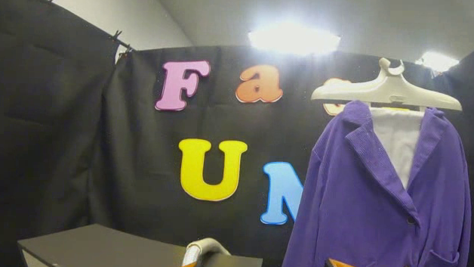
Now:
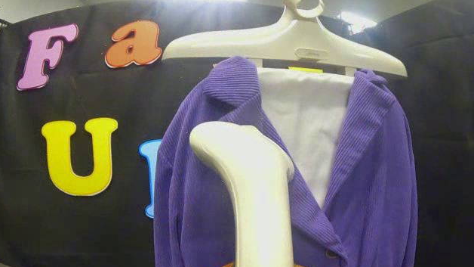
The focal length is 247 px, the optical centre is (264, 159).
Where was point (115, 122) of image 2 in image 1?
[245, 145]
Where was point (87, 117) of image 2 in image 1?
[221, 139]
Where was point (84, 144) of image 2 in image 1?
[217, 160]
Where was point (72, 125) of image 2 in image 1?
[207, 144]
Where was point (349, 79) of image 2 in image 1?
[422, 113]
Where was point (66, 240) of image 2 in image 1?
[182, 235]
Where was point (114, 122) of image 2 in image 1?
[244, 145]
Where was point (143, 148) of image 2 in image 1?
[266, 167]
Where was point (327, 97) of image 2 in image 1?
[408, 124]
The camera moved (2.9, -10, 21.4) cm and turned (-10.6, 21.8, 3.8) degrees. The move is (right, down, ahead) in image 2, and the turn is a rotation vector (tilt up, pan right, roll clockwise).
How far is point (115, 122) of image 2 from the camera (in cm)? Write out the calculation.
Match in image 1: (245, 145)
Lens distortion: too large to triangulate
Depth by eye ~ 75.5 cm
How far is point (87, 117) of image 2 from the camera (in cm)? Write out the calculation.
Match in image 1: (221, 139)
Lens distortion: too large to triangulate
Depth by eye ~ 71.1 cm
